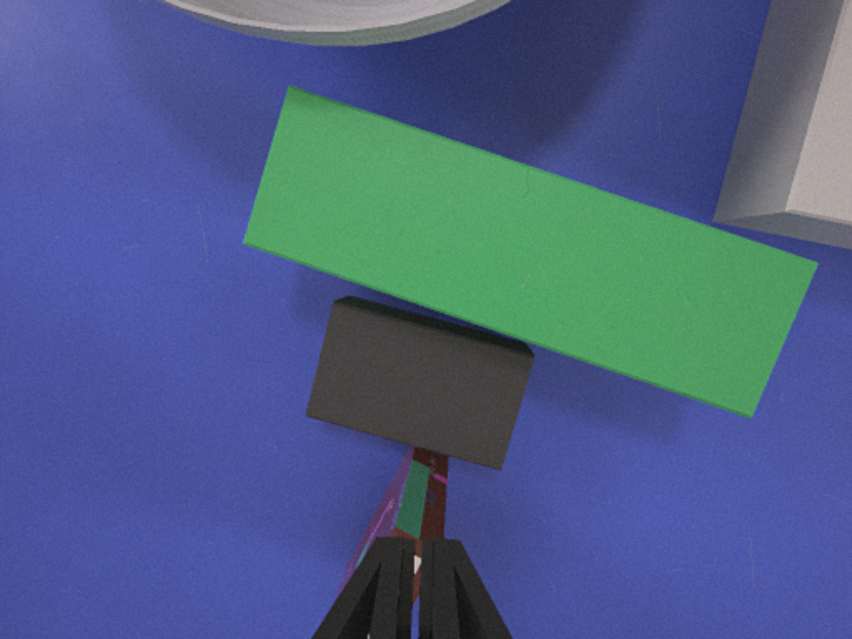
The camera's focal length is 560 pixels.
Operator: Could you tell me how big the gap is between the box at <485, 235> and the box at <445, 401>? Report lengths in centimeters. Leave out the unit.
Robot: 0.6
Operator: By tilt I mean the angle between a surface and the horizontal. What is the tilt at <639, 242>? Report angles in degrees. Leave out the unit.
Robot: 0
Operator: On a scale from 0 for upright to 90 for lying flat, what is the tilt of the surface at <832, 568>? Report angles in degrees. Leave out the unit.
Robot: 90
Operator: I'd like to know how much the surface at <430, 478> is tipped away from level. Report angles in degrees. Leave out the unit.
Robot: 90
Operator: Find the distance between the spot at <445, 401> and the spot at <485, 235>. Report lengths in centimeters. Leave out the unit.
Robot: 5.4
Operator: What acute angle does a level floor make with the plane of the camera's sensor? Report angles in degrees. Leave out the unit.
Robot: 7
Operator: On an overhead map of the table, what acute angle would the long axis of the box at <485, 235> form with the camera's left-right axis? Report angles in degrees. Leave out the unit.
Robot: 19
